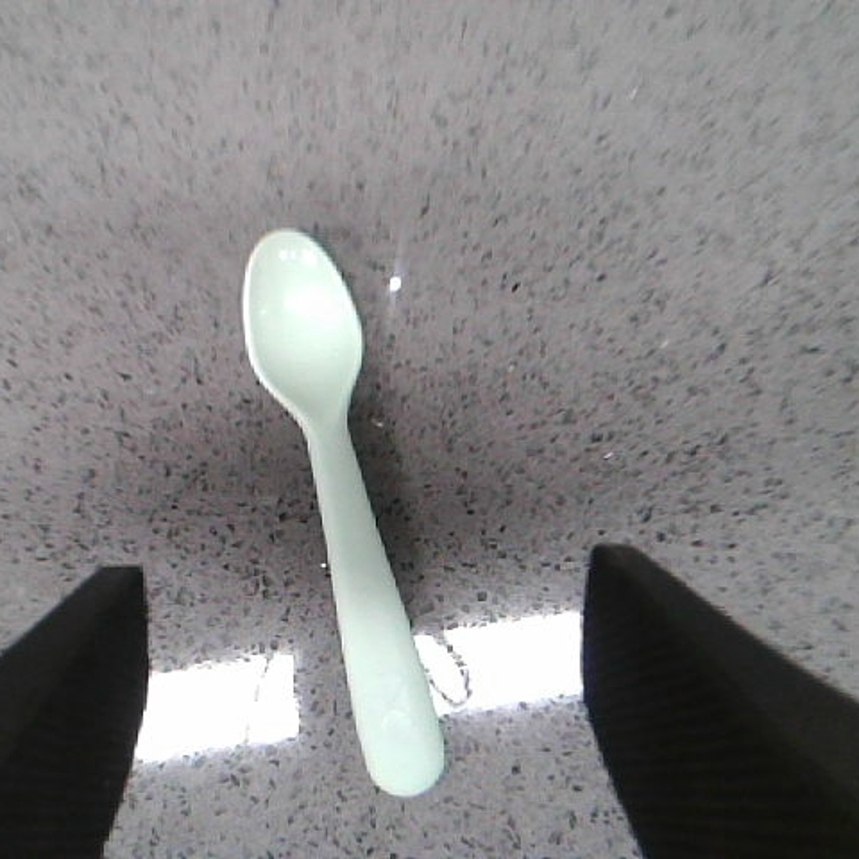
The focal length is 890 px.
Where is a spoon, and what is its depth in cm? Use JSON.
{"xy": [299, 317], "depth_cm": 25.3}
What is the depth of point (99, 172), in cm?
27.0
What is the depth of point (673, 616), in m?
0.099
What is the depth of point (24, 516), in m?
0.258
